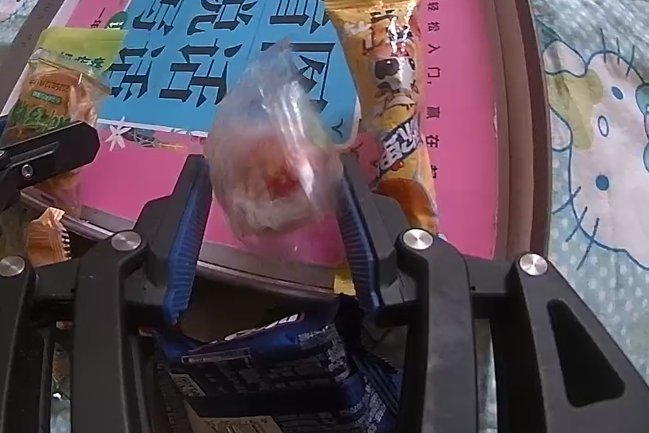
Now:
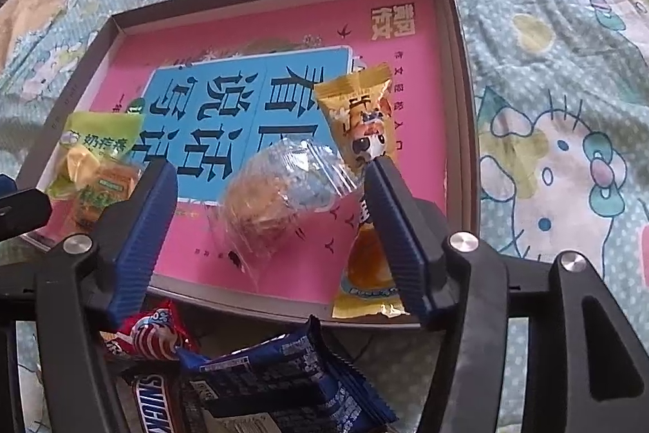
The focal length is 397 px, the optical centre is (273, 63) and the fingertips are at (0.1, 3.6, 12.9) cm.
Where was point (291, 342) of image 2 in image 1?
[311, 330]
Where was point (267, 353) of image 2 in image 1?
[276, 343]
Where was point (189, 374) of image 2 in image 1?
[168, 363]
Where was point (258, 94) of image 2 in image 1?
[262, 6]
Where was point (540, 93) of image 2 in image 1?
[592, 31]
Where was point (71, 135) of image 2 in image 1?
[42, 53]
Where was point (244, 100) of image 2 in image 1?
[245, 13]
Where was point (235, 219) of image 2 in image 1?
[227, 159]
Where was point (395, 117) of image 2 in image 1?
[429, 39]
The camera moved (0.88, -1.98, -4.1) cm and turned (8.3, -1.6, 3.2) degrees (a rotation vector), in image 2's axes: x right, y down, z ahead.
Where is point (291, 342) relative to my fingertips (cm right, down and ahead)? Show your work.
In image 1: (311, 330)
Lens distortion: too large to triangulate
Depth by eye ~ 11.1 cm
Right of the camera ~ 0.6 cm
Down from the camera ~ 9.5 cm
Offset = (right, down, depth) - fingertips = (0.6, 9.5, 11.1) - (0.1, 3.6, 12.9) = (0.5, 5.9, -1.8) cm
If I closed now, would that point be between the fingertips? no
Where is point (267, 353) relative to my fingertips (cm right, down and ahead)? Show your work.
In image 1: (276, 343)
Lens distortion: too large to triangulate
Depth by eye ~ 11.1 cm
Right of the camera ~ -0.2 cm
Down from the camera ~ 10.1 cm
Offset = (right, down, depth) - fingertips = (-0.2, 10.1, 11.1) - (0.1, 3.6, 12.9) = (-0.3, 6.5, -1.8) cm
If I closed now, would that point be between the fingertips? no
